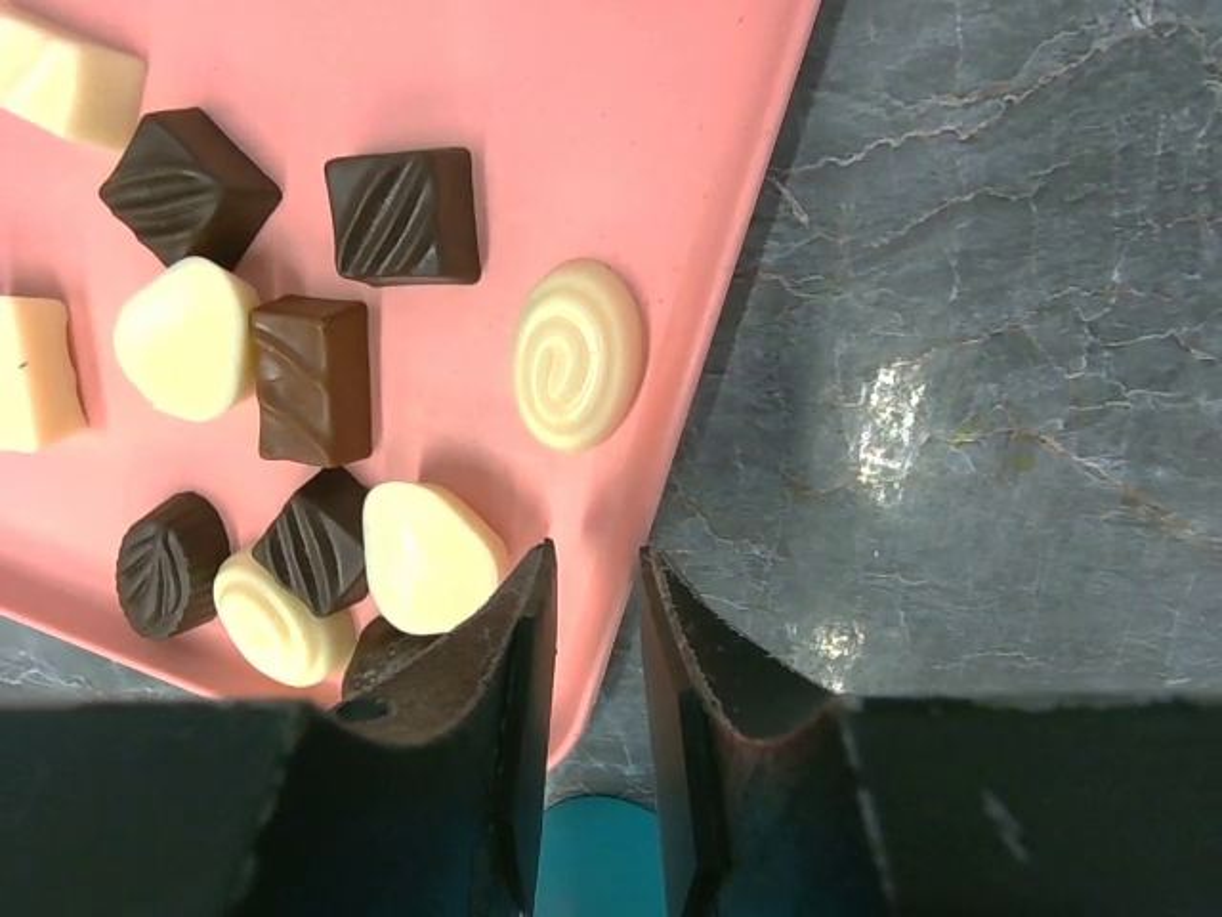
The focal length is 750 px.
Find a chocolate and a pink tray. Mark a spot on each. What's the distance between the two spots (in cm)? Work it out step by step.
Chocolate: at (401, 205), depth ~ 14.6 cm
Pink tray: at (617, 123), depth ~ 14.4 cm
Gap in the image plane ~ 4.5 cm
Depth gap = 14.6 - 14.4 = 0.2 cm
Distance = sqrt(gap in the image plane**2 + depth gap**2) = sqrt(4.5**2 + 0.2**2) = 4.5 cm
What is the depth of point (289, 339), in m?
0.16
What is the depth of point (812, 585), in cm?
16.2
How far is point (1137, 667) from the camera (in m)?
0.15
